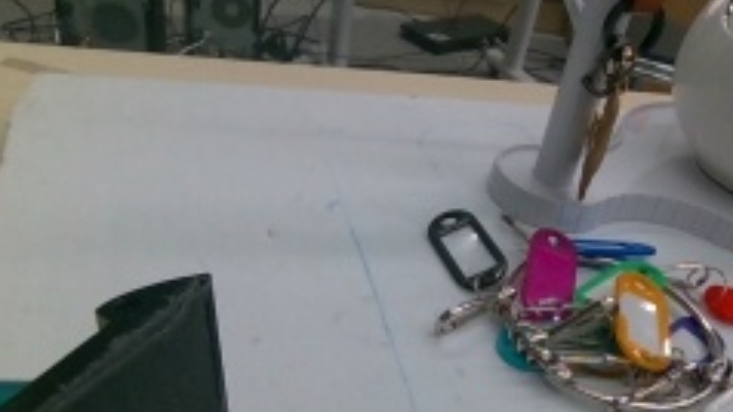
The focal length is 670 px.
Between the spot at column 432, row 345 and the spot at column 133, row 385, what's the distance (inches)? About 6.7 in.
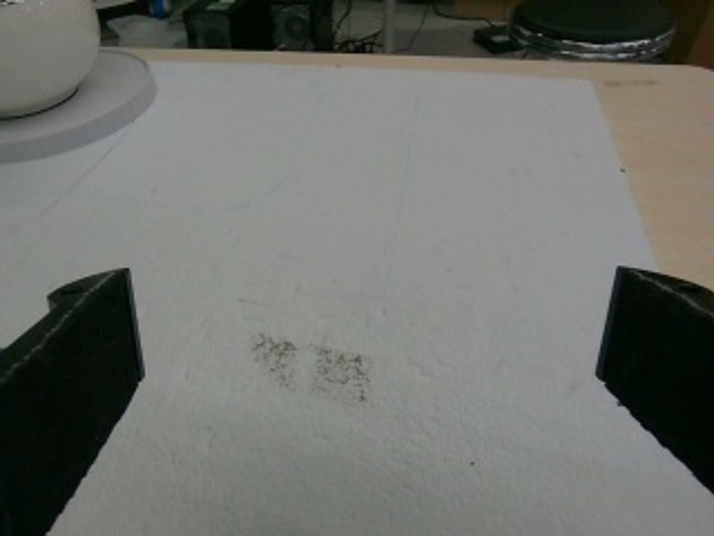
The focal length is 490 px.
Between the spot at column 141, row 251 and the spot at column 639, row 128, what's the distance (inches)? About 13.5 in.
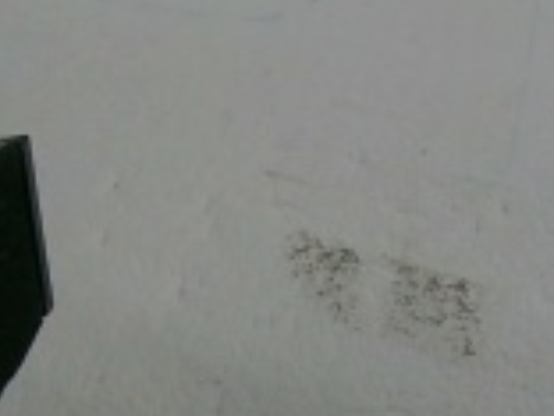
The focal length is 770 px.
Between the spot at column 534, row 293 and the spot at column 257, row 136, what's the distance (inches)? About 3.5 in.
